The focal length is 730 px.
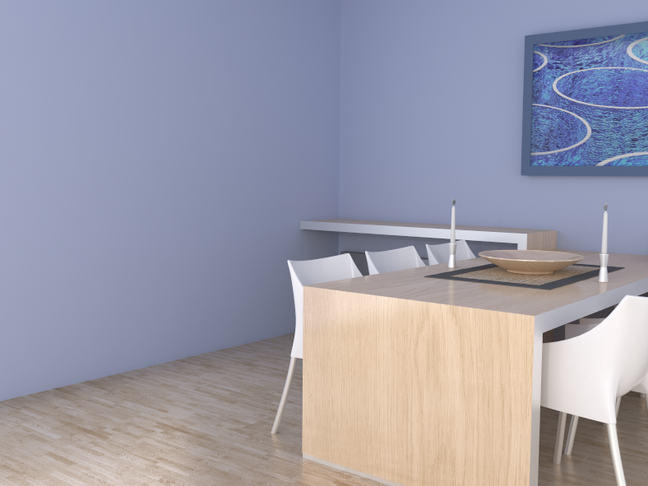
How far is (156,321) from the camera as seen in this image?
4.54m

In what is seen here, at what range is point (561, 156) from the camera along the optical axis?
14.9 ft

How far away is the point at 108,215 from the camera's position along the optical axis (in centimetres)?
424

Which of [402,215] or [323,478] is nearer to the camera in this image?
[323,478]

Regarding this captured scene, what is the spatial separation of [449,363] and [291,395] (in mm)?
1533

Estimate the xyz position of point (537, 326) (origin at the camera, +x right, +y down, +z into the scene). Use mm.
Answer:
(698, 272, 2355)

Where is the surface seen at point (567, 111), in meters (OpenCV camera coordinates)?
(1.53, -0.83, 4.51)

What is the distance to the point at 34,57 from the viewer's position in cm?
384

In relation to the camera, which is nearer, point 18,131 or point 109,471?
point 109,471

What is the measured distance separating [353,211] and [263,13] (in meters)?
1.64

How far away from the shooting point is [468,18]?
499cm

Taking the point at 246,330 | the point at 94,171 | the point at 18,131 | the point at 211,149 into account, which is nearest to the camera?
the point at 18,131

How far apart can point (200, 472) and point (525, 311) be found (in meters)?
1.42

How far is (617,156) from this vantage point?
433cm

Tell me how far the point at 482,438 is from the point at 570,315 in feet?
1.77

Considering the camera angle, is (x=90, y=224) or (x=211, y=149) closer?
(x=90, y=224)

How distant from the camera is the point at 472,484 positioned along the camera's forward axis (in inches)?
99.2

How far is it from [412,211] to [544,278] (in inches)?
87.2

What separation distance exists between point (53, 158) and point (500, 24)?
2.95 meters

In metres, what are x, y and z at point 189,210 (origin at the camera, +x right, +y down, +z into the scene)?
(-0.85, -0.20, 4.68)

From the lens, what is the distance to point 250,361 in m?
4.64

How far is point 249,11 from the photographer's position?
4968mm

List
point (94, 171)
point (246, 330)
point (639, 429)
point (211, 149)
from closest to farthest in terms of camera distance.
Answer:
point (639, 429) < point (94, 171) < point (211, 149) < point (246, 330)
